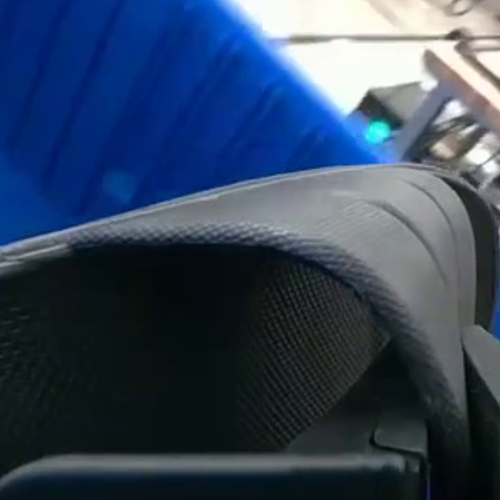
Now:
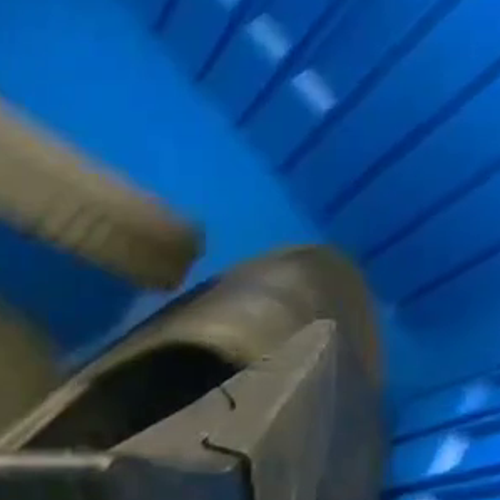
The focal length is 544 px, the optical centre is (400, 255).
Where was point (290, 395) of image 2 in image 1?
on the gripper
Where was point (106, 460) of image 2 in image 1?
on the gripper
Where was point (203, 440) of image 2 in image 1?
on the gripper
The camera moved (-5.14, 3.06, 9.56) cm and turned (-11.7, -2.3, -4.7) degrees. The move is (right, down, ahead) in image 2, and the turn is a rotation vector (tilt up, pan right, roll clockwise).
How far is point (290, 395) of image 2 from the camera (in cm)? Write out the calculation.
Same point in image 1: it moves with the camera, so can't triangulate
Estimated depth ≈ 7.4 cm
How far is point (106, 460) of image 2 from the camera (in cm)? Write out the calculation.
Same point in image 1: it moves with the camera, so can't triangulate
Estimated depth ≈ 3.8 cm
